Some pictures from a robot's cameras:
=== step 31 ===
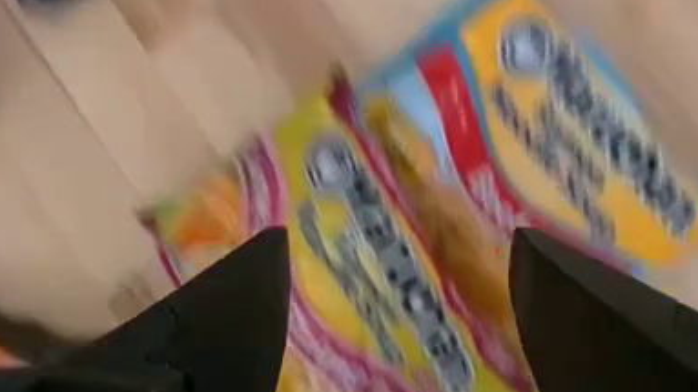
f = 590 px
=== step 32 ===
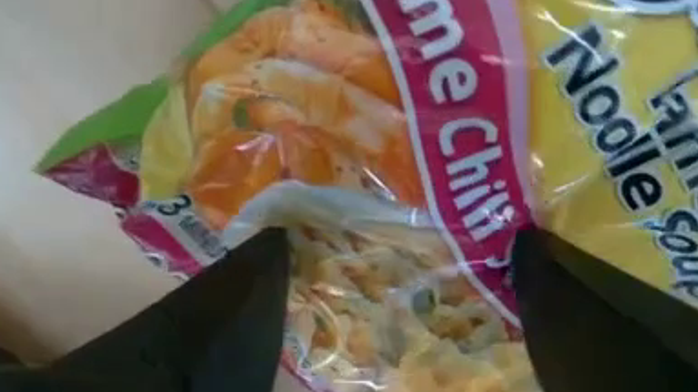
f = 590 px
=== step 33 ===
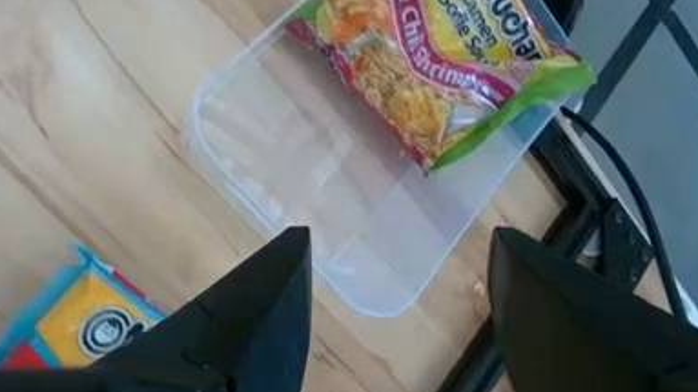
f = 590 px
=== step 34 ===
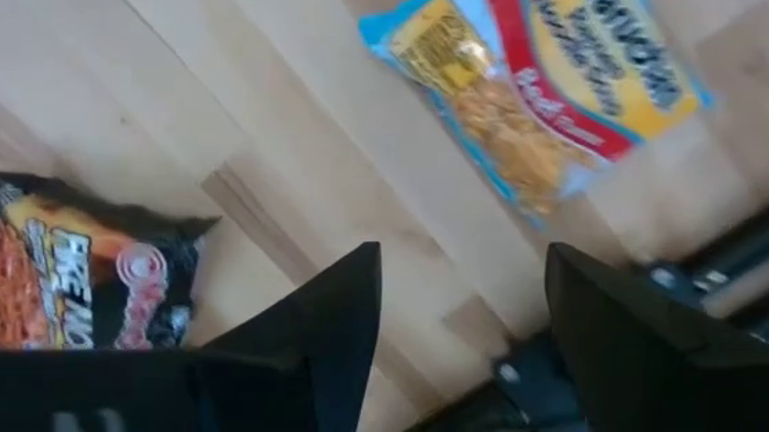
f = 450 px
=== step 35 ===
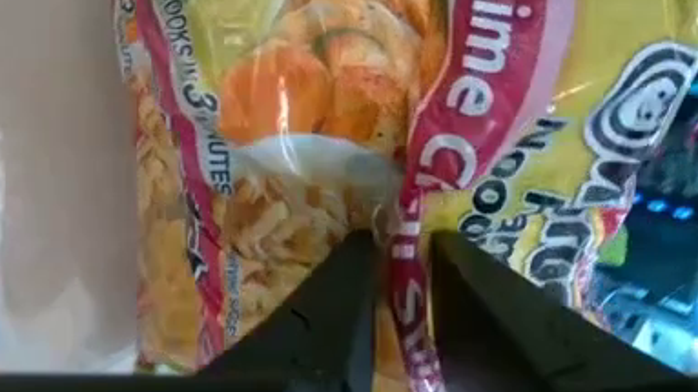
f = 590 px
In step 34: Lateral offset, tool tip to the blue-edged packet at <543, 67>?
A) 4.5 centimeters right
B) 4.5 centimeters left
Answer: A
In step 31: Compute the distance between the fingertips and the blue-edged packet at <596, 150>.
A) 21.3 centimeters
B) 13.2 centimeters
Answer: B
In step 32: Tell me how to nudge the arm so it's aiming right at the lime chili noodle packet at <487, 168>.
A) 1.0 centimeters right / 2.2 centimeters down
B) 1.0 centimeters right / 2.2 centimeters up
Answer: B
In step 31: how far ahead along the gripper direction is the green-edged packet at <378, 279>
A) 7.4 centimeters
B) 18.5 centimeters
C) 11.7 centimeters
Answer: A
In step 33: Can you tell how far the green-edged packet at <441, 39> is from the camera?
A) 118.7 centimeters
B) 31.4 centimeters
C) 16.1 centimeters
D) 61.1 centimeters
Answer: B
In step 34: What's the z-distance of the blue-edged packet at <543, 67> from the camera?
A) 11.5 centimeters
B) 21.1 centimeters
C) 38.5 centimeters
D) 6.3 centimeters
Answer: B
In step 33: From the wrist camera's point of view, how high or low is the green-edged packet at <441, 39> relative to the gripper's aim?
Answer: 0.3 centimeters up.
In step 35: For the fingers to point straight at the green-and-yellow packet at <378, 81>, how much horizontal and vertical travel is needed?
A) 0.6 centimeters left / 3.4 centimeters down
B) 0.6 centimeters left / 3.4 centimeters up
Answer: B
